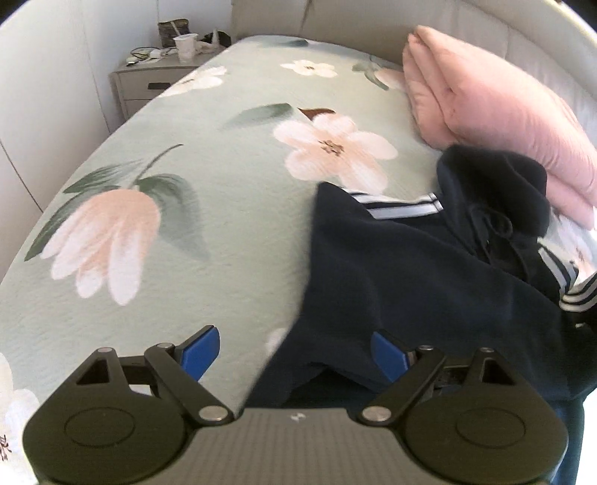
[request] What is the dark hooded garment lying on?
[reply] The bed
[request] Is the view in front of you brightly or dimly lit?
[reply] Brightly lit
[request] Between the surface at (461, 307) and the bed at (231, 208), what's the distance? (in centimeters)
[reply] Around 27.5 cm.
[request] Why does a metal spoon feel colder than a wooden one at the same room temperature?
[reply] Metal conducts heat away from your skin faster than wood does.
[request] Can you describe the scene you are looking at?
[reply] I see a bed with a pale green floral sheet, and a dark hooded garment with striped trim is spread out on it. A folded pink quilt or similar bulky item lies near the padded headboard. A small bedside cabinet with a white cup and other items on it stands in the corner, and my gripper is at the bottom of the view.
